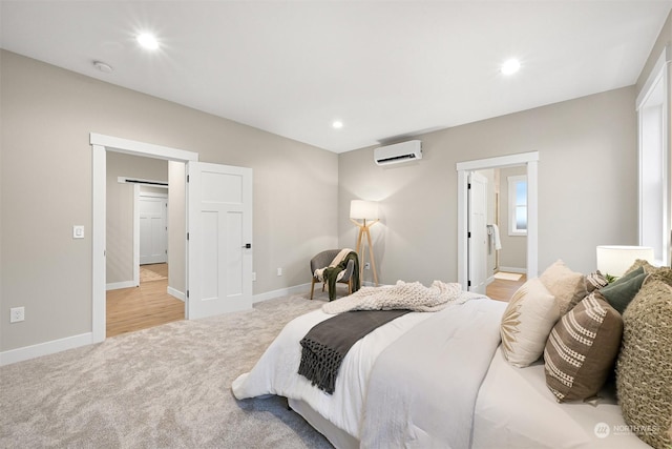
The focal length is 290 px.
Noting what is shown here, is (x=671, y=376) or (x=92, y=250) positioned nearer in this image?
(x=671, y=376)

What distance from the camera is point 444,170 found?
13.8 ft

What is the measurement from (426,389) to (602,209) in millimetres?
3249

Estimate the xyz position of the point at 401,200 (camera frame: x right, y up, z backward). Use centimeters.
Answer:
(107, 39, -469)

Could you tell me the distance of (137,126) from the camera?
10.2 feet

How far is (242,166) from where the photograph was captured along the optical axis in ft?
13.4

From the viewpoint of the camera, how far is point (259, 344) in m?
2.79

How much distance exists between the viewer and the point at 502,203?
7.04 meters

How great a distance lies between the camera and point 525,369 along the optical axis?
121cm

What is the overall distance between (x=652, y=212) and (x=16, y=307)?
18.8ft

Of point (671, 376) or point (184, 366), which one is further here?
point (184, 366)

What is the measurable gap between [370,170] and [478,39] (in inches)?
117

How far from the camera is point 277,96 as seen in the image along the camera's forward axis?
126 inches

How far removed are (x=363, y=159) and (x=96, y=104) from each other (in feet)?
12.2

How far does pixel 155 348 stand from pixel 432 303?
2.53 m

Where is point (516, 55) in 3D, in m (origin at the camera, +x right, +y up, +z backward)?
(1.51, 1.42, -2.40)

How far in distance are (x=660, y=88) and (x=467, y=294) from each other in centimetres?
226

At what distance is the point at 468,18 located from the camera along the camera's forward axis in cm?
198

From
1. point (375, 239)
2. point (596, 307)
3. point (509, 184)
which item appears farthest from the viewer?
point (509, 184)

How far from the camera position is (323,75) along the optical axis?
8.96ft

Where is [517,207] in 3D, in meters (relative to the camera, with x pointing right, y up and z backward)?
(4.35, 0.40, -6.88)

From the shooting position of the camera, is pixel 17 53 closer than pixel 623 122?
Yes

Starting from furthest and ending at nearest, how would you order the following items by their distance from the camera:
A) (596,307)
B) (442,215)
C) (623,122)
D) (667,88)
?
(442,215)
(623,122)
(667,88)
(596,307)
